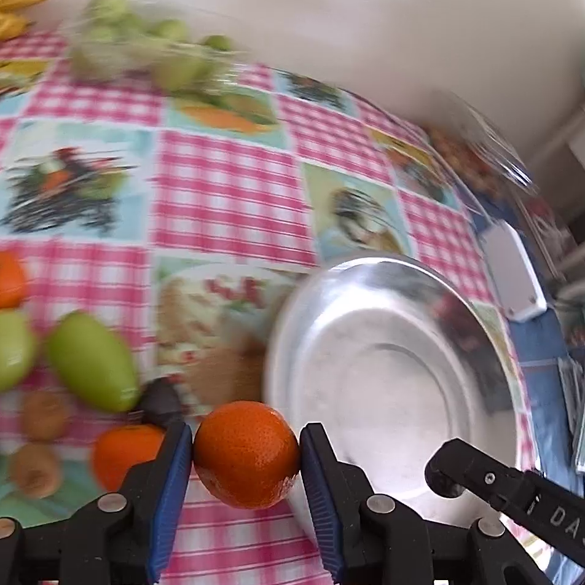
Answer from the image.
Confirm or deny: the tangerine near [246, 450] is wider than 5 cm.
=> no
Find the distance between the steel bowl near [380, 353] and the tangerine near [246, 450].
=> about 19.1 cm
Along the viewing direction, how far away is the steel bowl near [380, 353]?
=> about 26.6 cm
